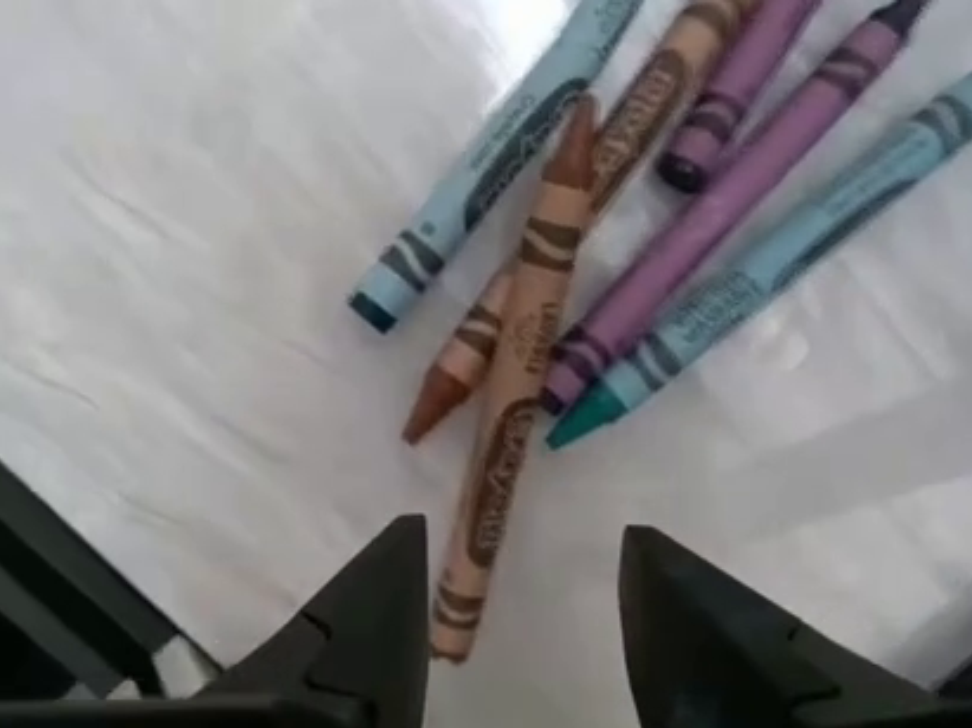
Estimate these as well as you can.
After the brown crayon at (559, 216) and the blue crayon at (963, 109) trade places, the blue crayon at (963, 109) ends up on which side of where it started in the image, left or right? Answer: Left
Suppose the blue crayon at (963, 109) was the goal and the gripper had been traveling to the left as the camera sees it. Has it overshot or stopped short? Answer: Overshot
